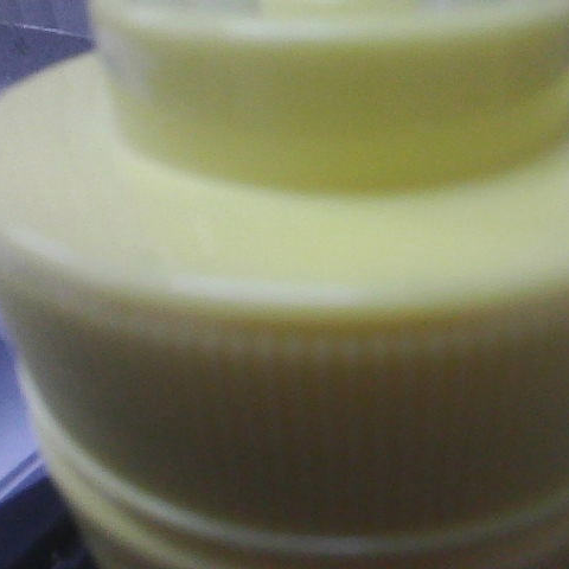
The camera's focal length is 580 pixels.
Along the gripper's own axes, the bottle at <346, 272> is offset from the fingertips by 0.3 cm to the left, 3.2 cm up and 0.6 cm forward.
